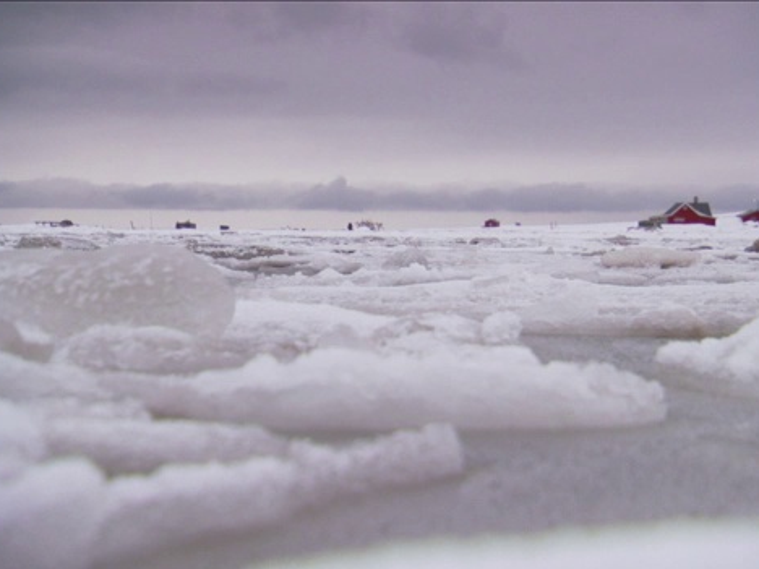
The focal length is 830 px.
- the ice chunk @ <407, 389> estimated length: 1.29 meters
- farther item, the ice chunk @ <407, 389> vs the ice crust @ <107, 287>: the ice crust
